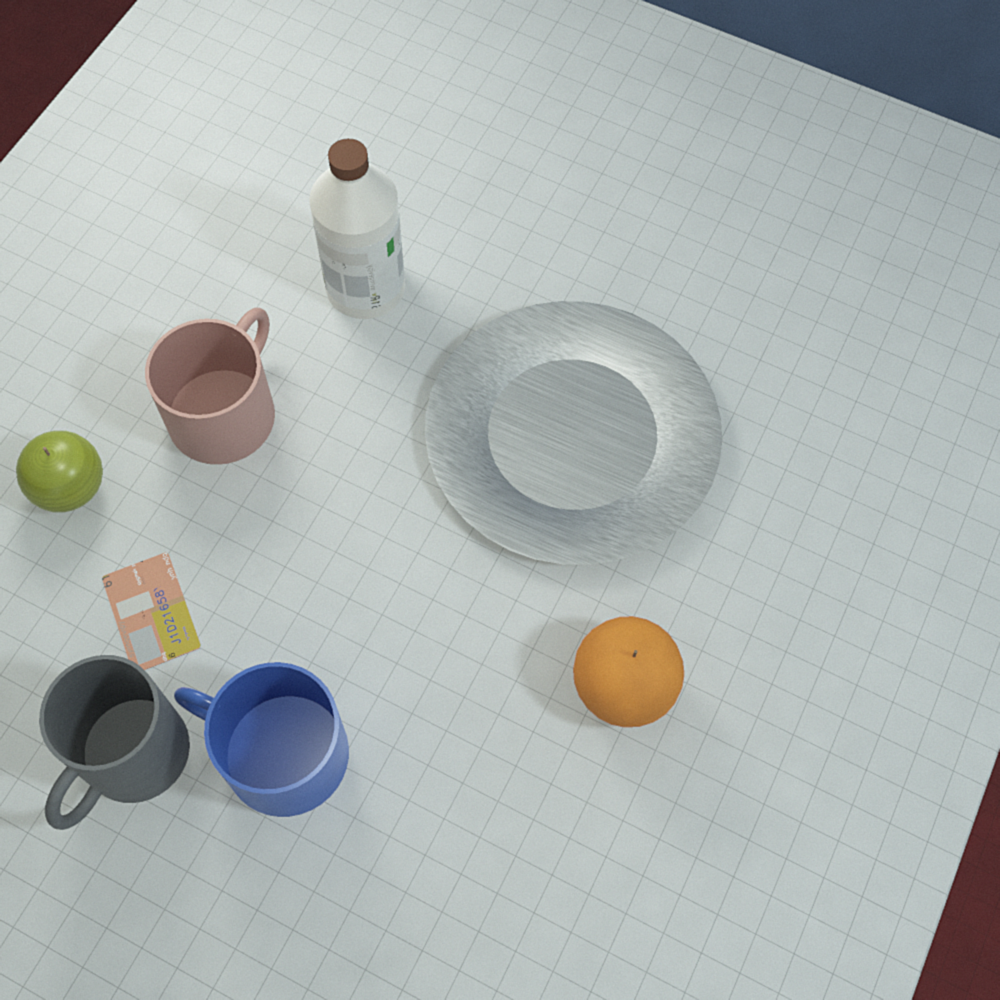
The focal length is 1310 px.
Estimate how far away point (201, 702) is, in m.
0.908
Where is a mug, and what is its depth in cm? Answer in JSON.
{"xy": [105, 730], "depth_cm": 96.6}
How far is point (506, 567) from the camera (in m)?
1.029
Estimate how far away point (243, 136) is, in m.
1.202
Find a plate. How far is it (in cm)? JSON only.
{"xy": [573, 432], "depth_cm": 107.6}
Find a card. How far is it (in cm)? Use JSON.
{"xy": [151, 611], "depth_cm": 100.8}
